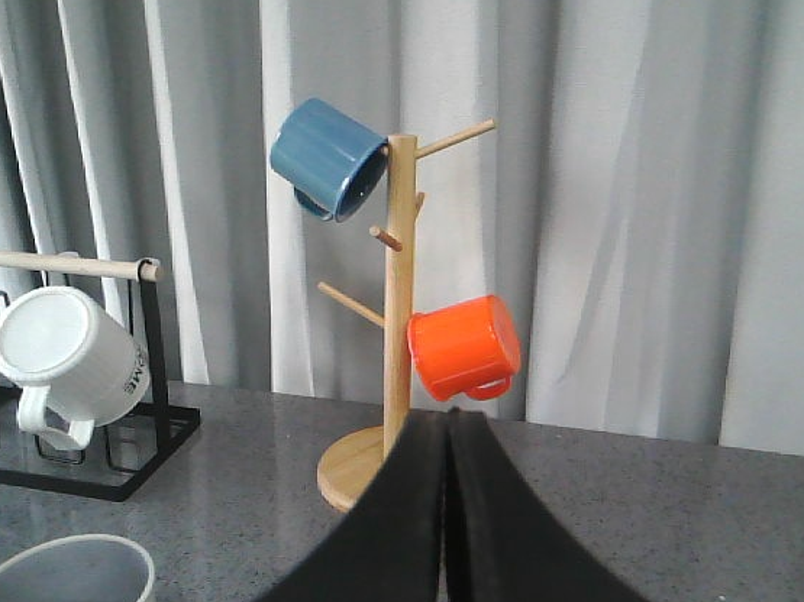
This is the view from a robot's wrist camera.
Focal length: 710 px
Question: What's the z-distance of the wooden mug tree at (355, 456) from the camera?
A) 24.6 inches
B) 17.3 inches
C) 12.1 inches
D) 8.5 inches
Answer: A)

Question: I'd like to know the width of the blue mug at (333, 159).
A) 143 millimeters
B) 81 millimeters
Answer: B)

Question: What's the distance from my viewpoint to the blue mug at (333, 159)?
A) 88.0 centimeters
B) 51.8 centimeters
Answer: B)

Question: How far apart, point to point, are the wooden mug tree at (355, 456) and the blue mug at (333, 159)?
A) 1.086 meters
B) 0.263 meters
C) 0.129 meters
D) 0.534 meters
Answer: B)

